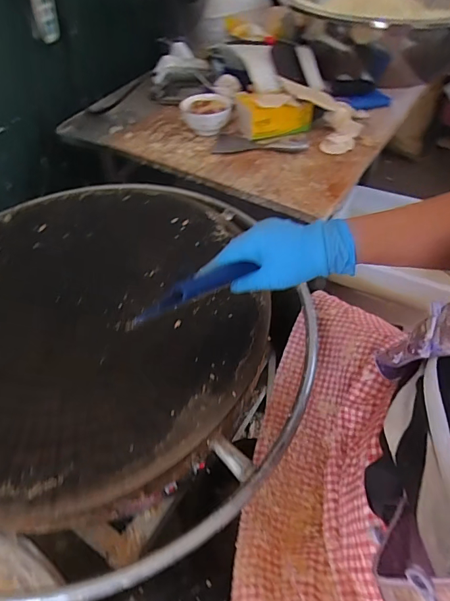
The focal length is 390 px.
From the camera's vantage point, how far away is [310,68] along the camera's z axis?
1.10 m

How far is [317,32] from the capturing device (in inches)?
40.46

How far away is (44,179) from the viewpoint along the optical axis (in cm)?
121.2

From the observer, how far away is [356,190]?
0.99 meters

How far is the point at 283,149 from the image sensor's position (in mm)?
871

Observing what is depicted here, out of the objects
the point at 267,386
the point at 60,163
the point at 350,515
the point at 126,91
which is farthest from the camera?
the point at 60,163

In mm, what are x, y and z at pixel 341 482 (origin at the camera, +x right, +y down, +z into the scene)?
(137, 213, 458)

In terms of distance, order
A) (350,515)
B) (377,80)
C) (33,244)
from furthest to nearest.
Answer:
(377,80)
(33,244)
(350,515)

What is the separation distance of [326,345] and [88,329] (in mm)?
371

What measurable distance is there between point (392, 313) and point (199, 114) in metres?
0.64

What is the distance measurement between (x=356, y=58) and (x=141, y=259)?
856 millimetres

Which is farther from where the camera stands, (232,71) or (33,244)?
(232,71)

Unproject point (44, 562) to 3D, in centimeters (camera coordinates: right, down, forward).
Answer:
(-23.9, 34.7, 51.8)

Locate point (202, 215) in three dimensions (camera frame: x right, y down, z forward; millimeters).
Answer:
(-40, -154, 711)

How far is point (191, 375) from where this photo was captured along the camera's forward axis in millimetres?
502

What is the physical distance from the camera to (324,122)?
91.0 cm

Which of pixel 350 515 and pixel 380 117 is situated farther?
pixel 380 117

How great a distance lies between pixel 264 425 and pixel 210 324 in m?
0.17

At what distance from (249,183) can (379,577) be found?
70.5cm

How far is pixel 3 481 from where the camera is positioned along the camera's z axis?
425 mm

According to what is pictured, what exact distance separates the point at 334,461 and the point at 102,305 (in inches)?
15.38

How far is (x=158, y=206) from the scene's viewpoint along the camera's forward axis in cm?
74.0

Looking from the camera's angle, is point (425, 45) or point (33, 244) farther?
point (425, 45)
